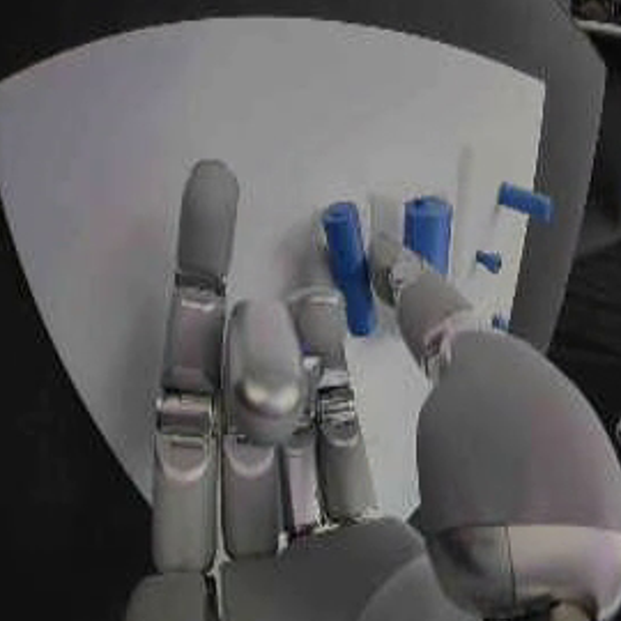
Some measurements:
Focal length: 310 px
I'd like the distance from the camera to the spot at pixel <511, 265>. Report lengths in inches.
The camera is 11.3 in from the spot at pixel <511, 265>.
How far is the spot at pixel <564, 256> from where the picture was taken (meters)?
Estimated at 0.467 m.
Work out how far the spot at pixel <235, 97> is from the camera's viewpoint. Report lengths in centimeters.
The spot at pixel <235, 97> sits about 10.2 cm away.
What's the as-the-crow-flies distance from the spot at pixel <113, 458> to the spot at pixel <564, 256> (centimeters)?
The distance is about 69.0 cm.
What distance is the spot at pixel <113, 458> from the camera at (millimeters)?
I'd estimate 116 mm.
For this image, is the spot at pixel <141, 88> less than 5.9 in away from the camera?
Yep
